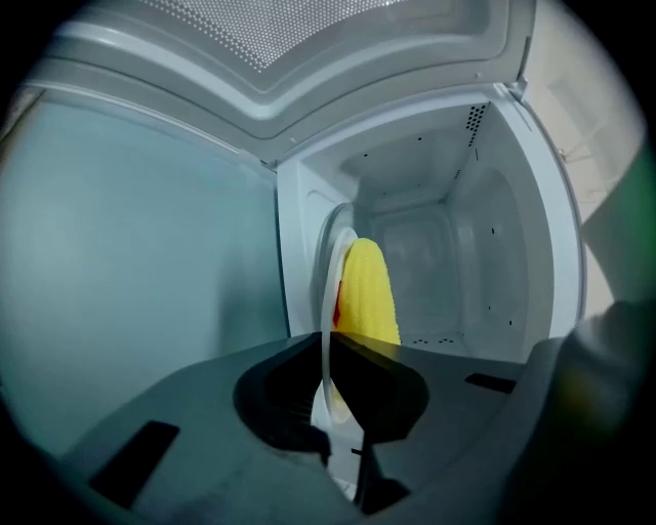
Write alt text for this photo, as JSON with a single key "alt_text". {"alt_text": "Wrist-camera view of a gripper holding a white plate by its edge, with a bumpy yellow item beside it, in front of an open white microwave."}
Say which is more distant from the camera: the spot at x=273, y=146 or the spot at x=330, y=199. the spot at x=330, y=199
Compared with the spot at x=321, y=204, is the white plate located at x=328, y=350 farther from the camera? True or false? false
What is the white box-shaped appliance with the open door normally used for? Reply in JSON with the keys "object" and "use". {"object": "microwave oven", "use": "heating or cooking food"}
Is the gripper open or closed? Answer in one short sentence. The gripper is closed on the edge of a white plate.
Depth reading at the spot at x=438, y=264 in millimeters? 278 millimeters
